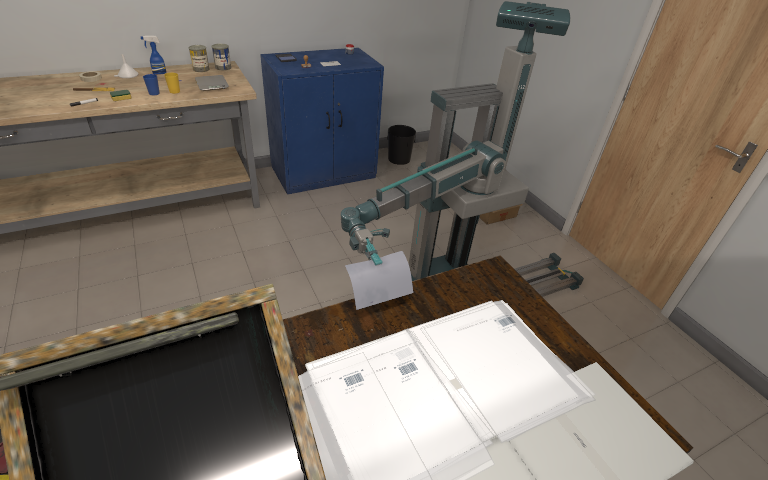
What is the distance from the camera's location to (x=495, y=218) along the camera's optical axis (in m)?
3.306

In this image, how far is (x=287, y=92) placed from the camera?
2.956 metres

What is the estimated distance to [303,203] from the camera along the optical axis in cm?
335.7

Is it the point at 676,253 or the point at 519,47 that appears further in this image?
the point at 676,253

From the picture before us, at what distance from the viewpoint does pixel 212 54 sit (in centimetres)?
306.4

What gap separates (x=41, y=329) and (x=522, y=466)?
7.908 ft

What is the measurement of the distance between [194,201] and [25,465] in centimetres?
270.9

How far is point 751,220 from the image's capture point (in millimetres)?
2185

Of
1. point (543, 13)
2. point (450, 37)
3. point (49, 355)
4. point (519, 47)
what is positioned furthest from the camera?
point (450, 37)

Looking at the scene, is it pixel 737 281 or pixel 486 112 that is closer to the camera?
pixel 486 112

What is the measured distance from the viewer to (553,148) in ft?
10.532

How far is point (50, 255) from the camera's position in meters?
2.743

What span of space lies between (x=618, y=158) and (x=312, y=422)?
2.453 m

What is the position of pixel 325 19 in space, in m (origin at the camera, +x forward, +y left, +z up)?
(3.252, 0.420, 1.583)

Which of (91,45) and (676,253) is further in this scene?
(91,45)

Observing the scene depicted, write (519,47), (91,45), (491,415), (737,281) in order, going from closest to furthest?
(491,415) < (519,47) < (737,281) < (91,45)

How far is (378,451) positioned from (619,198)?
7.789ft

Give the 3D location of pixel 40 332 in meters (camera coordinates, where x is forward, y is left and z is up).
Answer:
(2.303, 1.746, -0.470)

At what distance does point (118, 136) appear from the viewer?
10.199ft

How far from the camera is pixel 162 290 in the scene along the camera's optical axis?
2.584 m

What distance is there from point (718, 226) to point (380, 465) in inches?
86.22

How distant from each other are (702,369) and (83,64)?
3974mm

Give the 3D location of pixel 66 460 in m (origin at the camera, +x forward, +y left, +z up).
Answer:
(0.814, 0.570, -0.396)
